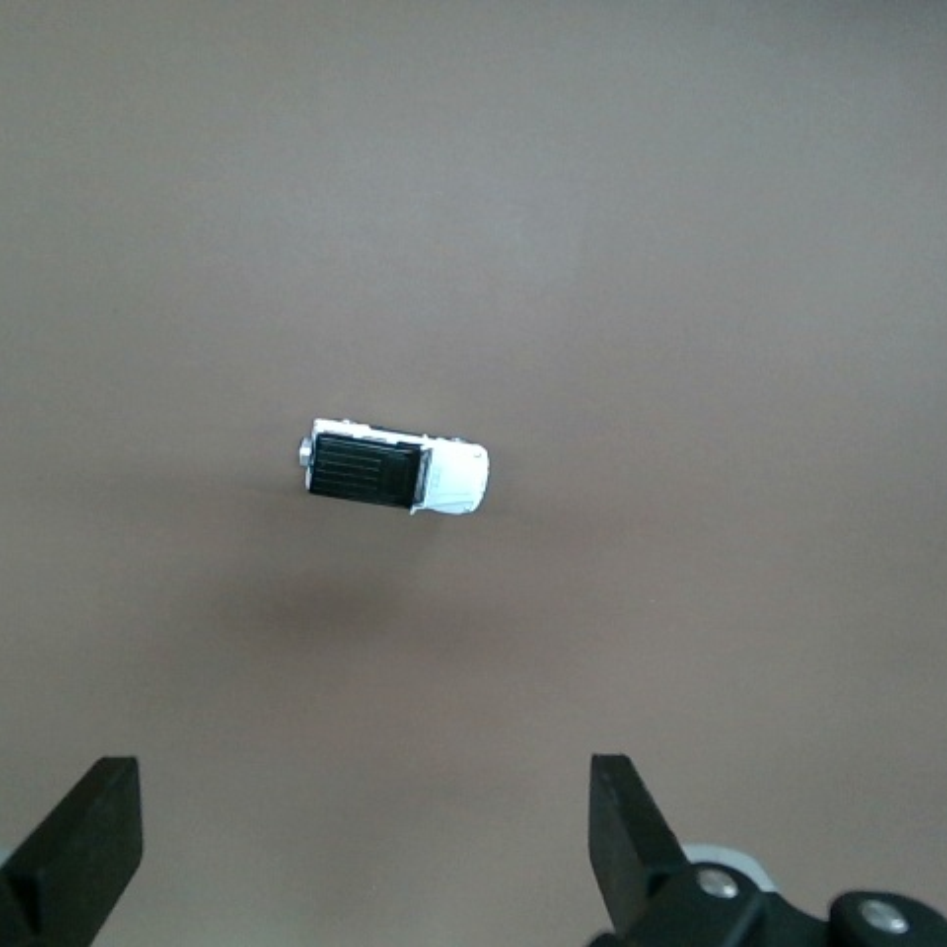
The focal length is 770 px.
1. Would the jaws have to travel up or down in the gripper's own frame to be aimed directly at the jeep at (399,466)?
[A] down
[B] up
B
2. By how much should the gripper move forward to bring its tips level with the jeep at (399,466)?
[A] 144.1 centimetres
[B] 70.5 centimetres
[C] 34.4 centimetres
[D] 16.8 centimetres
C
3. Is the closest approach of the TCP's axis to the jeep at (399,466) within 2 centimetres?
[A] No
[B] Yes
A
